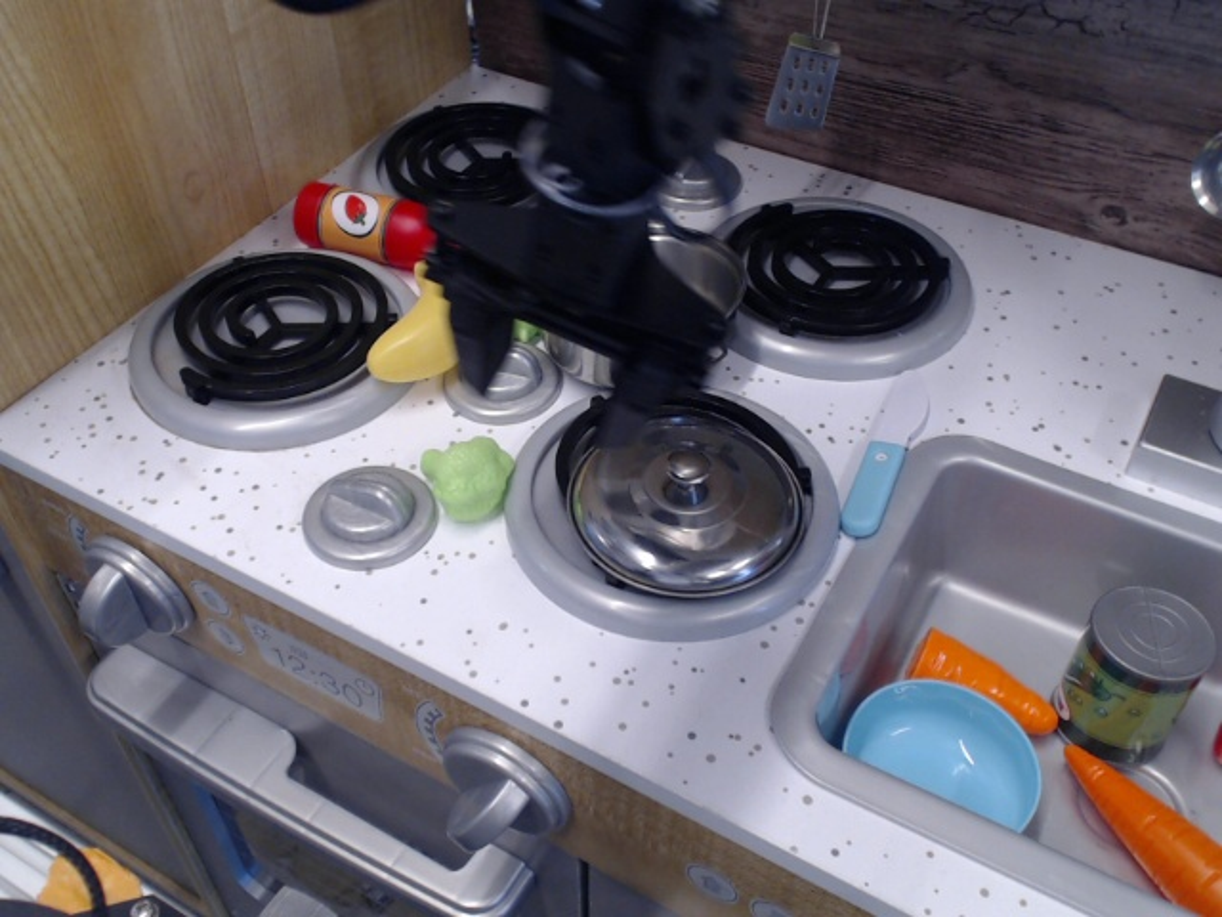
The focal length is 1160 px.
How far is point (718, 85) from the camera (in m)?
0.293
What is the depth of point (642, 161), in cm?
31.0
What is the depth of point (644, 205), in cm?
31.5
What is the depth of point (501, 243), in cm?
35.9
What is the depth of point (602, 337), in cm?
37.0
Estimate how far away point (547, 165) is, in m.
0.316
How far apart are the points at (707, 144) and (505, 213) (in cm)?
8.1
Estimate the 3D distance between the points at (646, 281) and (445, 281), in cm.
6.8
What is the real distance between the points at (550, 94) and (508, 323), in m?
0.118
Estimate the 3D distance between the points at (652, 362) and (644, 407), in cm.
1.9
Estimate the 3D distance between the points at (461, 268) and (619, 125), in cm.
9.6
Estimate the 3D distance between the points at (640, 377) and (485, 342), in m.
0.058
